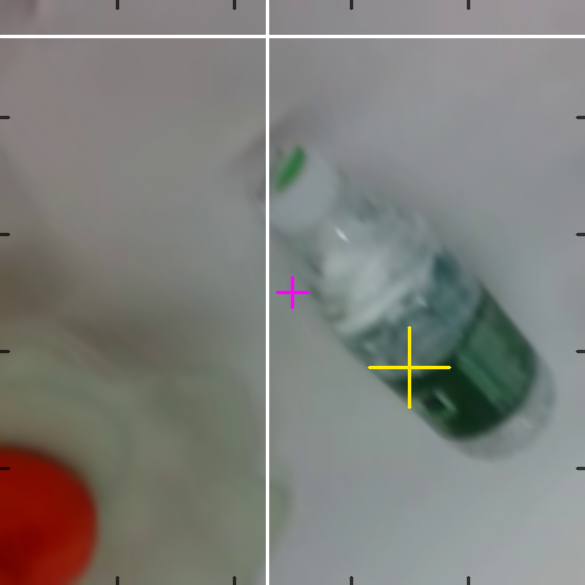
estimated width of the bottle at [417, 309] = 2.2 inches.
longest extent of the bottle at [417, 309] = 6.9 inches.
